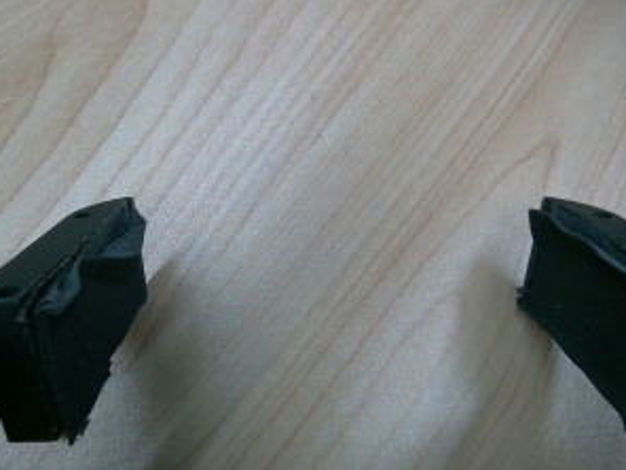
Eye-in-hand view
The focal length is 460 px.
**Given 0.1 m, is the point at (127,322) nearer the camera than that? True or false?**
True.

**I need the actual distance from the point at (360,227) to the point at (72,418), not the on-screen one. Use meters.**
0.068 m.

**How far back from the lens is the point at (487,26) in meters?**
0.133 m.

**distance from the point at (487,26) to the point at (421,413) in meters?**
0.108 m.

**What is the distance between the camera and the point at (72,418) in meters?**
0.063 m.

